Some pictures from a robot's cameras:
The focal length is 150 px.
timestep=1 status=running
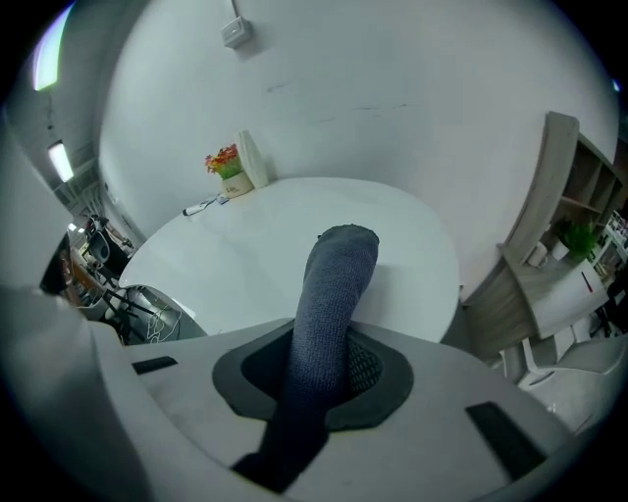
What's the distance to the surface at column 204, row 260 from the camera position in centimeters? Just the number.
24.8
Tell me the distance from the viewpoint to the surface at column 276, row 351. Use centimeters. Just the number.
7.1
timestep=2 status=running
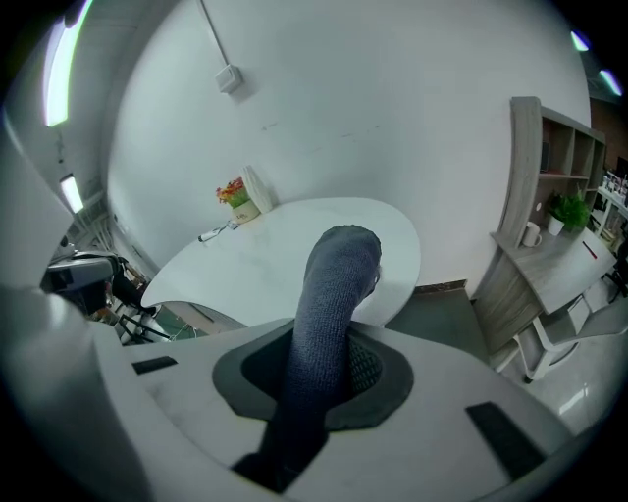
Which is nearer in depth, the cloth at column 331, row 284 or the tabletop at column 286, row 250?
cloth
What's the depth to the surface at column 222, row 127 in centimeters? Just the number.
47.2
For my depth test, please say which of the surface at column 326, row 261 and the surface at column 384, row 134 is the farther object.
surface at column 384, row 134
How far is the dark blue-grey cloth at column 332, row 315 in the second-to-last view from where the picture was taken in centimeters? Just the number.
8.2
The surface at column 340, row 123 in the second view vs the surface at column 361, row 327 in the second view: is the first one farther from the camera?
yes
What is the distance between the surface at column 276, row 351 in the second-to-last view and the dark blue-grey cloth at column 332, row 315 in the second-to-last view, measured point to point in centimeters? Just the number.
3.8
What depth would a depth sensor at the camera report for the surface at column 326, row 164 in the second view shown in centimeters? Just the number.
50.9
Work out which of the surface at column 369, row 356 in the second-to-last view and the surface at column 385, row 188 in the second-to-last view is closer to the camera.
surface at column 369, row 356 in the second-to-last view
